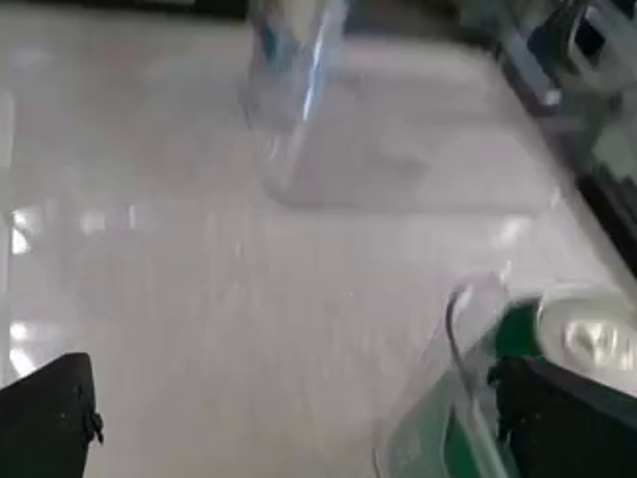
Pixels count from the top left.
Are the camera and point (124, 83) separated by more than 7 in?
Yes

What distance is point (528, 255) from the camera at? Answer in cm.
45.7 cm

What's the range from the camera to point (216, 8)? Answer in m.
0.532 m

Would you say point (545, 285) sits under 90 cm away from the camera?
Yes

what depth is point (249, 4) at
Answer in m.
0.541 m

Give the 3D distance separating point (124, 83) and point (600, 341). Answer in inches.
14.0 in

